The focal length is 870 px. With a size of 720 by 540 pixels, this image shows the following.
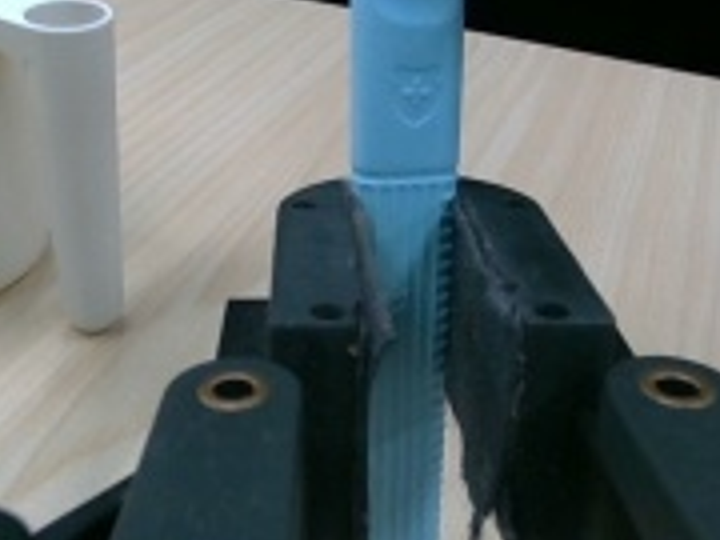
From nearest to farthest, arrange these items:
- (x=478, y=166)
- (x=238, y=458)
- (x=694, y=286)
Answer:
1. (x=238, y=458)
2. (x=694, y=286)
3. (x=478, y=166)

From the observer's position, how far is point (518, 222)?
84mm

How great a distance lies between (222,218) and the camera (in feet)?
1.012

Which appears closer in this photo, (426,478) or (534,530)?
(534,530)

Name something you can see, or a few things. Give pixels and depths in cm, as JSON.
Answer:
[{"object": "toothbrush", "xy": [406, 90], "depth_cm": 8.0}]

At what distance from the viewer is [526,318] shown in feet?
0.234

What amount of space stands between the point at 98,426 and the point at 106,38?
10.0 centimetres

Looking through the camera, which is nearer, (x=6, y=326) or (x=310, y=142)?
(x=6, y=326)

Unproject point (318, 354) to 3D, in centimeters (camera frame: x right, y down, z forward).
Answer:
(-0.3, 0.7, 7.1)

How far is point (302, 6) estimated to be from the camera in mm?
481

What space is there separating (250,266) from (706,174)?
19.7 cm

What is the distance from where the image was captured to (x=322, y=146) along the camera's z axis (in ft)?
1.168

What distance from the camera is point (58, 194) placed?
224 mm

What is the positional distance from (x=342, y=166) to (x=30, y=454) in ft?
0.556

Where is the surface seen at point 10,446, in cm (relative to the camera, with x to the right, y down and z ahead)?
(-8.9, 4.4, 22.0)

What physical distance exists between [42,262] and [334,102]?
16.0 cm

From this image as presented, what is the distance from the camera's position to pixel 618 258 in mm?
308

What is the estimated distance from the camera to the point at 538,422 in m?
0.074
